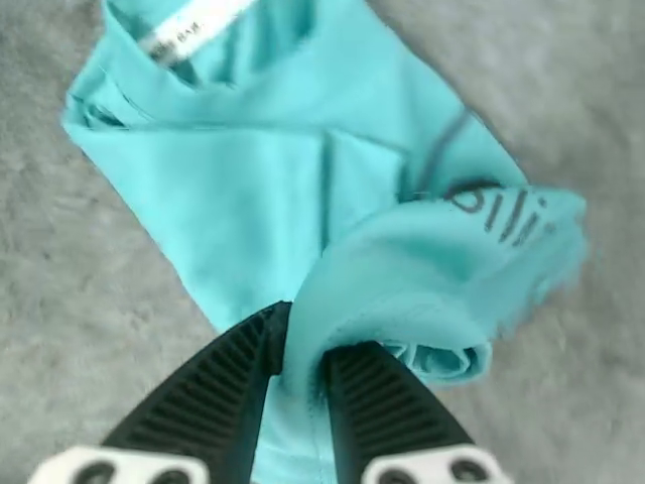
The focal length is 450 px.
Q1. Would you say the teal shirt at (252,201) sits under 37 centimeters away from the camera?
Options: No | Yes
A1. Yes

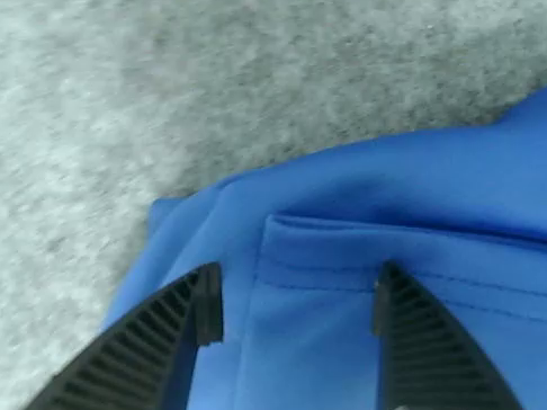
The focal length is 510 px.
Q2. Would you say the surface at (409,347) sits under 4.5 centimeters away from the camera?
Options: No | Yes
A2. No

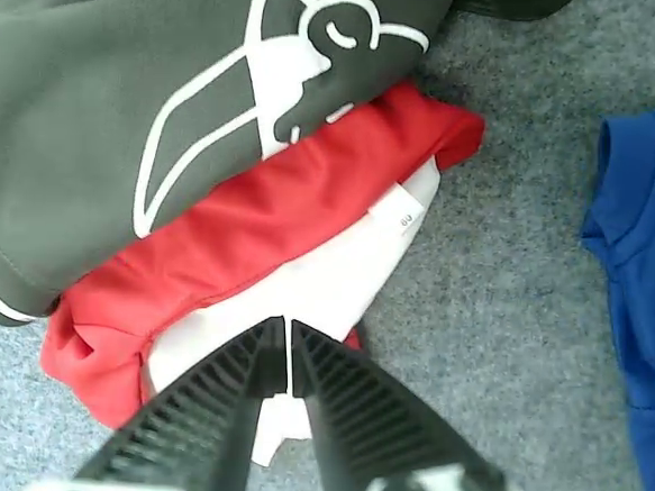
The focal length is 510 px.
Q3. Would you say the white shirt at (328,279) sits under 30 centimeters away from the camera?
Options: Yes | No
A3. Yes

